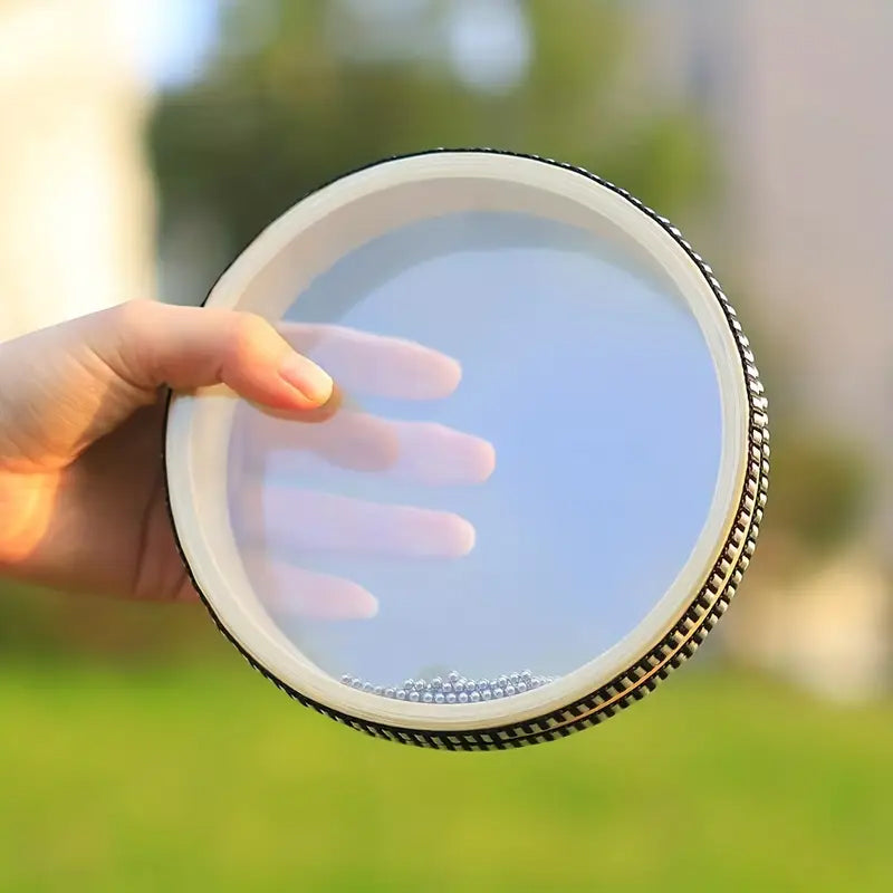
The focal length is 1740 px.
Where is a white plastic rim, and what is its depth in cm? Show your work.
Location: (317, 253)
Edges: (339, 718), (549, 164)
Apparent size = sqrt((549 - 339)^2 + (718 - 164)^2) = 592 px
True size: about 15.9 cm
Distance = focal length * true size / apparent size = 1740 * 15.9 / 592 = 46.7 cm
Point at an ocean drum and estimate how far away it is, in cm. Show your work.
Location: (474, 454)
Edges: (345, 722), (604, 182)
Apparent size = sqrt((604 - 345)^2 + (722 - 182)^2) = 599 px
True size: about 16.3 cm
Distance = focal length * true size / apparent size = 1740 * 16.3 / 599 = 47.3 cm
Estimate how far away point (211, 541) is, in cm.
47.2
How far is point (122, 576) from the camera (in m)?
0.547
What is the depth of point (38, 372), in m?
0.498
